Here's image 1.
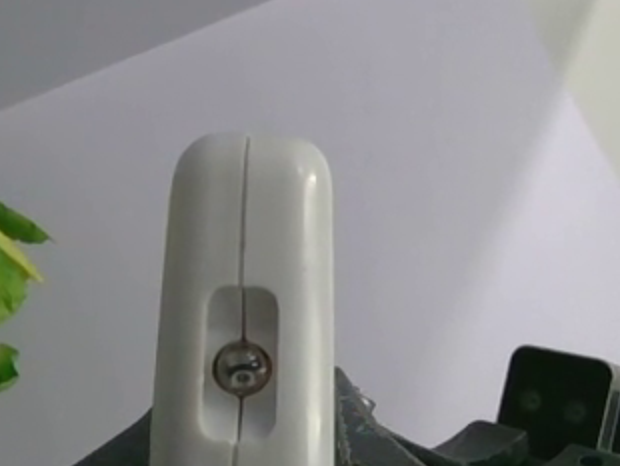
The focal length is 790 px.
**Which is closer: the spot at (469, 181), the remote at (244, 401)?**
the remote at (244, 401)

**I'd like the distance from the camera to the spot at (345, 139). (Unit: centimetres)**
~99.9 cm

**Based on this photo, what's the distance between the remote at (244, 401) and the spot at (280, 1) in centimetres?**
~103.8 cm

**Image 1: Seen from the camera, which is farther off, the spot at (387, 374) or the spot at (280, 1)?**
the spot at (280, 1)

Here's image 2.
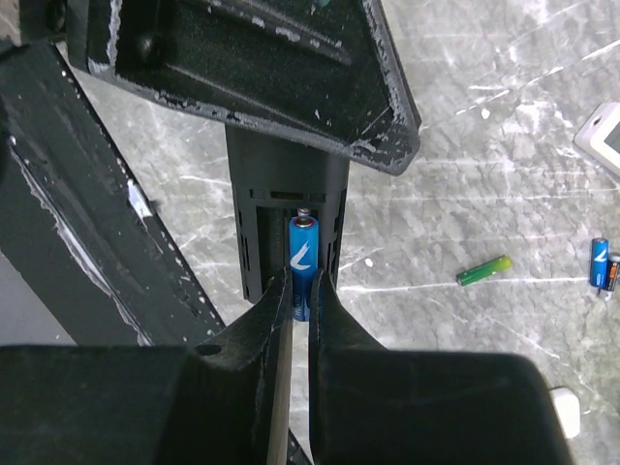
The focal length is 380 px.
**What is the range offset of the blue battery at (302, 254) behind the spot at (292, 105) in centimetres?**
~3.5 cm

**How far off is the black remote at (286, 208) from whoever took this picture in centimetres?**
~13.1 cm

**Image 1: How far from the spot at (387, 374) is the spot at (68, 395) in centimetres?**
~36.1 cm

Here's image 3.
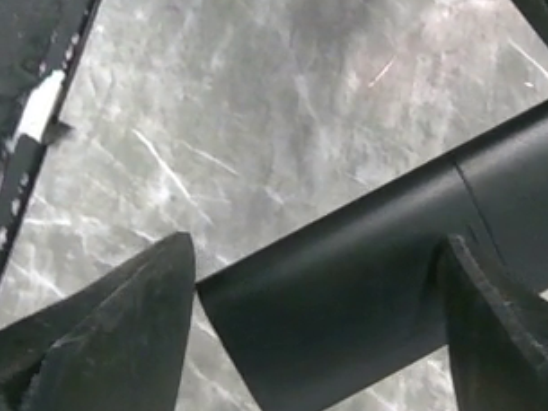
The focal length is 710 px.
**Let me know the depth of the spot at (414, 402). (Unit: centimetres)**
~34.3 cm

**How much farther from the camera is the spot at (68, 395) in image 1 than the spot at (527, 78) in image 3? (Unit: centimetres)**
51.6 cm

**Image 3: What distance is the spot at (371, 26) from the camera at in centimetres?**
~32.6 cm

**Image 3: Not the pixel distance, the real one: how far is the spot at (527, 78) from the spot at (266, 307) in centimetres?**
~25.2 cm

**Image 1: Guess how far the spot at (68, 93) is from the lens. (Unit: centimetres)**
~99.3 cm

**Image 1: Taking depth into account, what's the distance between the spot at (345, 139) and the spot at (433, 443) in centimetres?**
~38.8 cm

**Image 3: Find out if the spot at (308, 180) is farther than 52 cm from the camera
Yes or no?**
no

